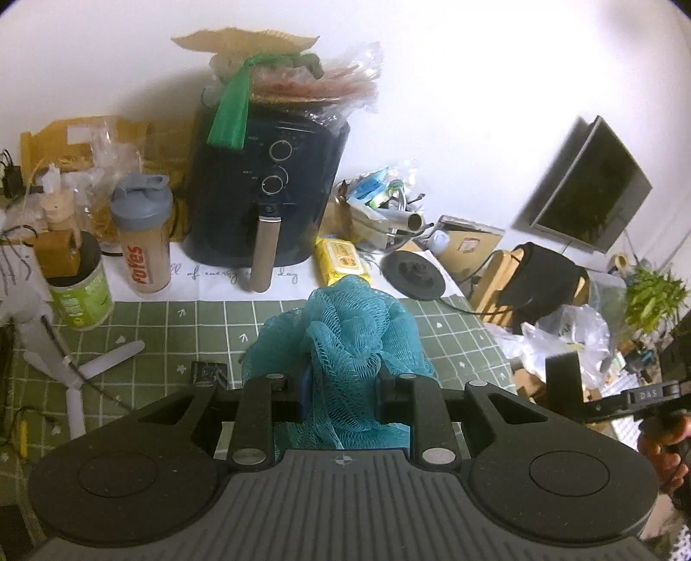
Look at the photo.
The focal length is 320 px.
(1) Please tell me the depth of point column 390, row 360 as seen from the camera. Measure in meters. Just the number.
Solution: 0.13
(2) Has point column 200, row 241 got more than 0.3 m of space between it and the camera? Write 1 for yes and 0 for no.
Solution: 1
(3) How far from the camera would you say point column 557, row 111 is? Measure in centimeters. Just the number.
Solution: 84
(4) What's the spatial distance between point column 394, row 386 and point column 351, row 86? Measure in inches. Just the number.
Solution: 15
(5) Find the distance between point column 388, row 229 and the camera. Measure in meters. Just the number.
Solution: 0.62
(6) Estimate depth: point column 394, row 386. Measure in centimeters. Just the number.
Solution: 10
